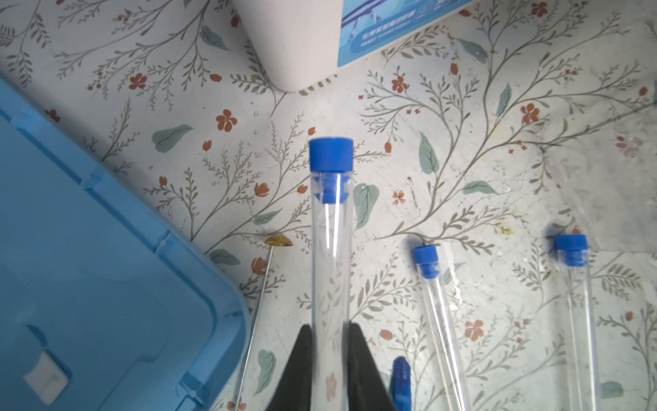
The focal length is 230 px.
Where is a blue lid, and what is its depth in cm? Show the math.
Position in the image: (332, 150)
Edges: (309, 154), (352, 154)
Size in pixels = 352 - 309 = 43 px
Physical size: about 1.4 cm
Distance from the camera = focal length * physical size / size in pixels = 230 * 1.4 / 43 = 7.5 cm
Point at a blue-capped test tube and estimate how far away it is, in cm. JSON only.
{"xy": [571, 244], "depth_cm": 15.9}
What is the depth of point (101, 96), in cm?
18.7
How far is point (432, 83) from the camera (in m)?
0.19
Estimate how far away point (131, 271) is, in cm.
16.4
